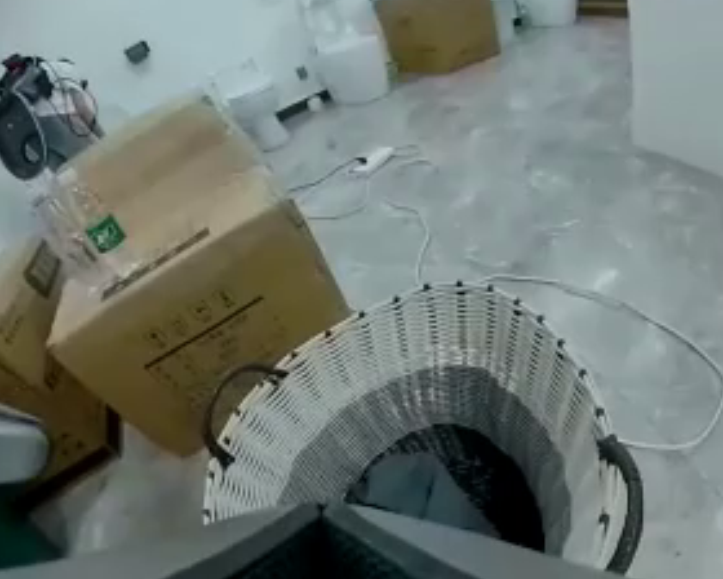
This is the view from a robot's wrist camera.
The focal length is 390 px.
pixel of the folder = not in this picture
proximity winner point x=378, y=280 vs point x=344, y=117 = point x=378, y=280
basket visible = yes
